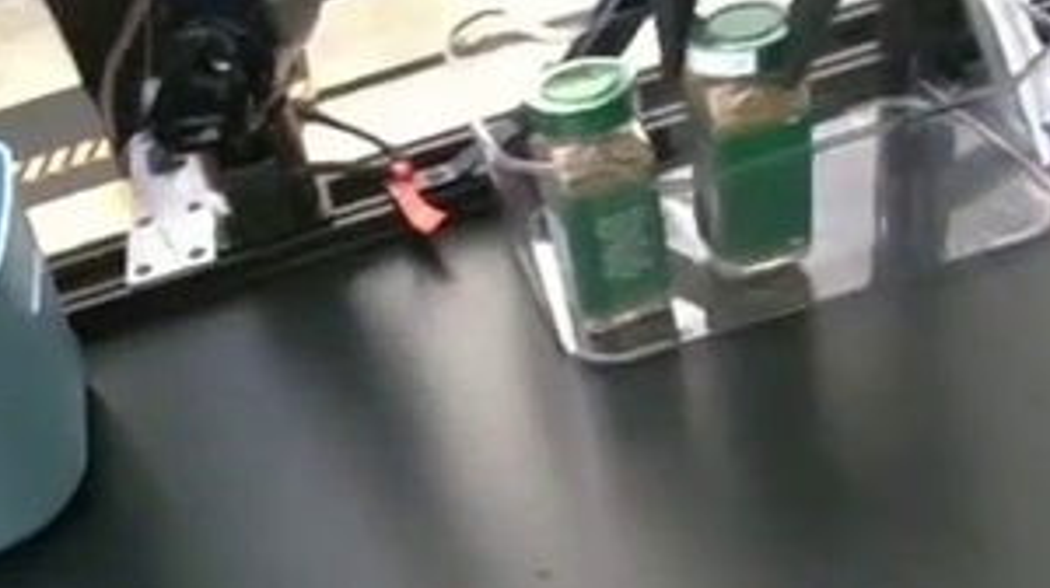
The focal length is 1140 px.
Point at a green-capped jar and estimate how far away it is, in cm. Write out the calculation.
Location: (589, 138)
Endpoints: (571, 60), (633, 319)
Size in the image = sqrt((633 - 571)**2 + (319 - 60)**2) = 266 px
Real size ~ 11.2 cm
Depth = focal length * real size / size in the image = 1140 * 11.2 / 266 = 48.0 cm
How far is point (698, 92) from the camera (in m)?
0.45
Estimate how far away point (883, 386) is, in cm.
44.3
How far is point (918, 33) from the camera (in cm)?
57.8
